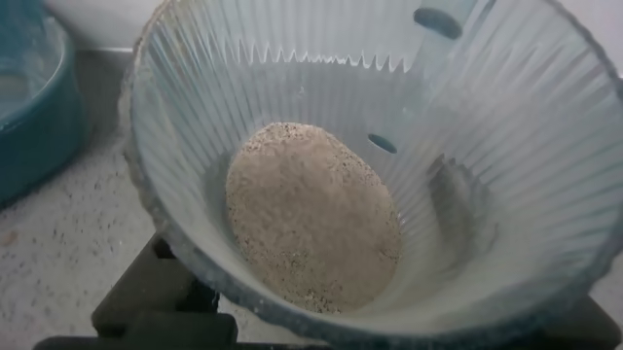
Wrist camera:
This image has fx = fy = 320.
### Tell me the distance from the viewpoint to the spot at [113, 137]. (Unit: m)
0.267 m

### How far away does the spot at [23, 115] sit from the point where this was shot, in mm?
174 mm

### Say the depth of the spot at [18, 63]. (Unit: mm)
258 mm

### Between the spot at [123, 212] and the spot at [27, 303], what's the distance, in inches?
3.0 in

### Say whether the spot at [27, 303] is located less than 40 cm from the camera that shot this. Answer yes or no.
yes

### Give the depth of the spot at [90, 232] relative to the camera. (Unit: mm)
224 mm

